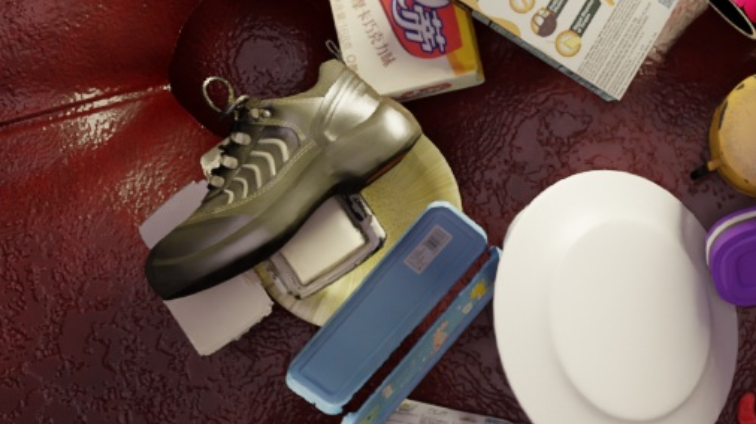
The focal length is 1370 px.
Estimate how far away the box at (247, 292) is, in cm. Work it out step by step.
Opposite edges: (165, 307), (360, 196)
Physical span across the line of sight ≈ 18.3 cm
Span in the image = √((360 − 165)² + (307 − 196)²) = 224 px
Depth = focal length × physical span ÷ span in the image = 1370 × 18.3 ÷ 224 = 111.9 cm
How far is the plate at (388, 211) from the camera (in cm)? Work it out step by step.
Opposite edges: (277, 303), (450, 166)
Physical span across the line of sight ≈ 18.7 cm
Span in the image = √((450 − 277)² + (303 − 166)²) = 221 px
Depth = focal length × physical span ÷ span in the image = 1370 × 18.7 ÷ 221 = 115.9 cm
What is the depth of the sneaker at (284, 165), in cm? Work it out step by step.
Opposite edges: (150, 286), (399, 102)
Physical span across the line of sight ≈ 23.6 cm
Span in the image = √((399 − 150)² + (286 − 102)²) = 310 px
Depth = focal length × physical span ÷ span in the image = 1370 × 23.6 ÷ 310 = 104.3 cm
